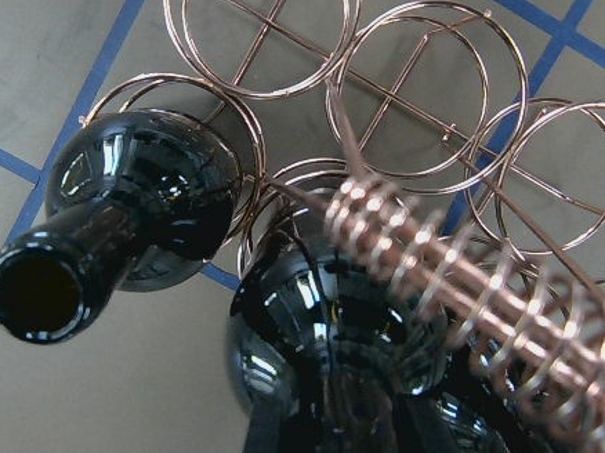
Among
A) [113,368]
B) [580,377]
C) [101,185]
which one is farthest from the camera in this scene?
[113,368]

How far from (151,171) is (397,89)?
0.681 ft

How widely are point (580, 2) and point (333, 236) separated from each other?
29.0cm

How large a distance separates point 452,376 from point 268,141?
7.90 inches

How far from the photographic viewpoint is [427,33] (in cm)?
38.4

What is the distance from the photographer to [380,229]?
0.581 ft

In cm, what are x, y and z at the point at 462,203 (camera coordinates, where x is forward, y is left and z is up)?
(40.9, -10.2, 1.5)

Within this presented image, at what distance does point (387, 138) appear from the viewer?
1.311 feet

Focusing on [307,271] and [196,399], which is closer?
[307,271]

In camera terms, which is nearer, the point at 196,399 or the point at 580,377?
the point at 580,377

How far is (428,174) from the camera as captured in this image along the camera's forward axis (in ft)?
1.33

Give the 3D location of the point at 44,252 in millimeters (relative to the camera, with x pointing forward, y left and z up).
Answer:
(154, 62, -6)

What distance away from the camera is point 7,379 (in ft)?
1.42

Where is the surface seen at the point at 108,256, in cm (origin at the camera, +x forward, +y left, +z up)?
(16.6, 5.0, -0.8)

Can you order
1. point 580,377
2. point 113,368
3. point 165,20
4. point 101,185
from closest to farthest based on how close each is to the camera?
1. point 580,377
2. point 101,185
3. point 165,20
4. point 113,368

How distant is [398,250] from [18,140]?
0.31 m

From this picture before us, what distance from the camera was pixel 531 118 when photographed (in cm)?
39.7

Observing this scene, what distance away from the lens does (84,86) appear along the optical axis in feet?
1.29

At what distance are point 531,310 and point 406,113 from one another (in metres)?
0.24

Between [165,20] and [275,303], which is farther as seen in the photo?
[165,20]

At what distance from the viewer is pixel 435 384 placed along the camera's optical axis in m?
0.19

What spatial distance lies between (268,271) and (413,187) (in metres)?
0.22

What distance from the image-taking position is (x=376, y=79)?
391 mm
